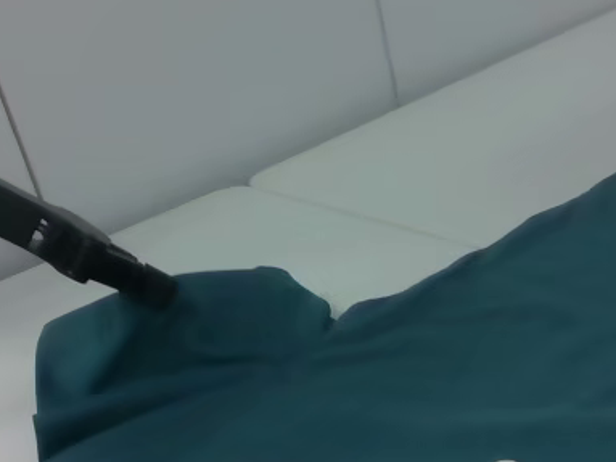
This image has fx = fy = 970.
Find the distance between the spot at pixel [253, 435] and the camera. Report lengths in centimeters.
Approximately 49.5 cm.
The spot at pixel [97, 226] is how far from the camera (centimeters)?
Around 88.9 cm.
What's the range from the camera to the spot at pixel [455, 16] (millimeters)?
1038 mm or so.
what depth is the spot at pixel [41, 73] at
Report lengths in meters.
Estimated at 0.836 m.
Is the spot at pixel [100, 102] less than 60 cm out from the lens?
No
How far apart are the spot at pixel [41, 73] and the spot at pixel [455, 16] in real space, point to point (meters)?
Around 0.441 m.
